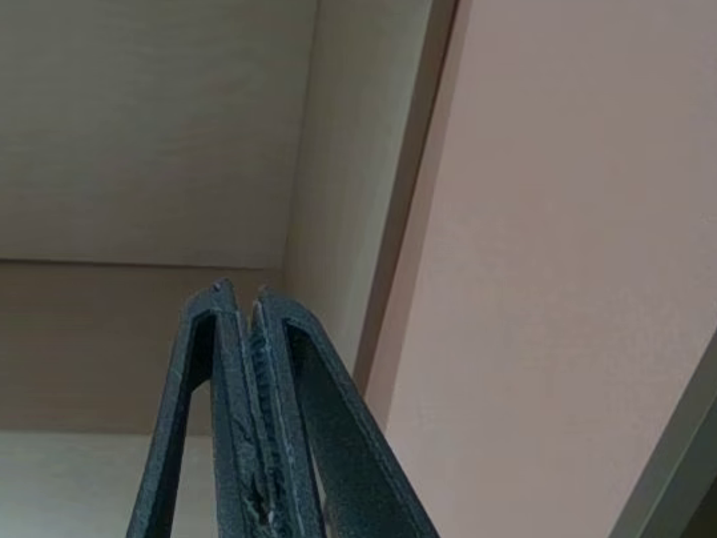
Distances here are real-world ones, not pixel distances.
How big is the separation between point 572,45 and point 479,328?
188 millimetres

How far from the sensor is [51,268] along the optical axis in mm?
1295

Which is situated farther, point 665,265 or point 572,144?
point 572,144

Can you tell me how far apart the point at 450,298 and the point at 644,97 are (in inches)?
10.31

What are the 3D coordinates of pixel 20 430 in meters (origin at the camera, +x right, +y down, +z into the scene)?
(-0.422, 0.201, 1.012)

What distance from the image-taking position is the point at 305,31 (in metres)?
1.199

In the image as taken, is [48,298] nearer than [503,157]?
No

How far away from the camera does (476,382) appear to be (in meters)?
0.582

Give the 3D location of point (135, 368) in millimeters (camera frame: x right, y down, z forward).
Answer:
(-307, 135, 1145)

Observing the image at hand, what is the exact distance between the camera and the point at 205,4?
1152 millimetres

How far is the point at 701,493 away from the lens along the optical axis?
1.091 ft

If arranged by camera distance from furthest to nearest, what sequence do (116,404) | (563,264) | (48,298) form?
(48,298) → (116,404) → (563,264)

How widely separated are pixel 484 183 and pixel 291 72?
2.255ft

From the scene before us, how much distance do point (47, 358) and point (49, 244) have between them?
24.2 centimetres

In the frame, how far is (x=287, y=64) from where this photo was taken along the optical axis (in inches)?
48.02

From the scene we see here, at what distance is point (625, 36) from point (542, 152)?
0.094 m

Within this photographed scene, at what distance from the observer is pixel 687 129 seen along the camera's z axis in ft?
1.234

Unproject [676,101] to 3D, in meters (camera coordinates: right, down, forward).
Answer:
(0.124, -0.066, 0.385)

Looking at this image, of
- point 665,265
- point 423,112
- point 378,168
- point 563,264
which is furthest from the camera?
point 378,168

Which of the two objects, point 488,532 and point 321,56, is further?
point 321,56

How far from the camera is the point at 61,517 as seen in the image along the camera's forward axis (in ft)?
3.028

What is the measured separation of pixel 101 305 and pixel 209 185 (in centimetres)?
24.3

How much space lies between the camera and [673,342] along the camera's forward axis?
0.370 metres
